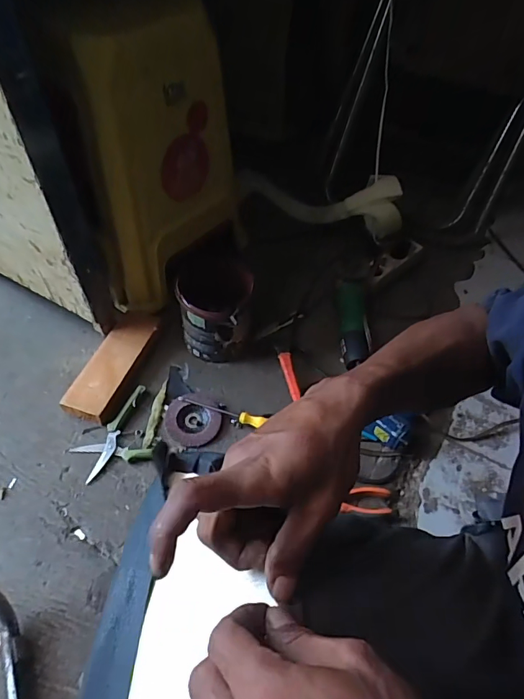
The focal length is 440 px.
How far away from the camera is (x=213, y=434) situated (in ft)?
2.498

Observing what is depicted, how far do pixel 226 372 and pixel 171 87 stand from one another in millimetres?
485

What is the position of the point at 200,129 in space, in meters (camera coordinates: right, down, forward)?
(-0.110, -0.395, 0.792)

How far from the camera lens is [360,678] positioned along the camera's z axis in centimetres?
20.0

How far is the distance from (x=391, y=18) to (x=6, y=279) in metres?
1.142

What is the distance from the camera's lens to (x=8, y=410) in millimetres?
767

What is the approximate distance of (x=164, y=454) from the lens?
38.7 centimetres

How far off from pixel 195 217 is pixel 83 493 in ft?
1.781

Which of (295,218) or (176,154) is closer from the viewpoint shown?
(176,154)

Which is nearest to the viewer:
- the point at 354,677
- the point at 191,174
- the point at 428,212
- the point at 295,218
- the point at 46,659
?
the point at 354,677

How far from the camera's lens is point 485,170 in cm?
112.9

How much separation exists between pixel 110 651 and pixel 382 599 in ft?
0.626

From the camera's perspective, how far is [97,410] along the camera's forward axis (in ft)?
2.431

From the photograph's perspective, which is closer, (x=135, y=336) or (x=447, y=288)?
(x=135, y=336)

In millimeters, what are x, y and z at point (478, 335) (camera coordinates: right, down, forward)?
(191, -12, 389)

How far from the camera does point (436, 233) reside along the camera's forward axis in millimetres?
1162

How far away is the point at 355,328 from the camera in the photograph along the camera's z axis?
0.909 metres

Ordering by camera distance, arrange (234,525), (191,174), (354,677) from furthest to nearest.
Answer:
(191,174) > (234,525) > (354,677)

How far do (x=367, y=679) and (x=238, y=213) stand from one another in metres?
0.923

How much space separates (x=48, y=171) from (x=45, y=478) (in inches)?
18.57

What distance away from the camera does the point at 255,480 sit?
260 millimetres

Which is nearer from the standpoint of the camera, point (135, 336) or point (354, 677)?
point (354, 677)

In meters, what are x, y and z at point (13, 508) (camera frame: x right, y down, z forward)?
(-0.374, 0.240, 0.664)
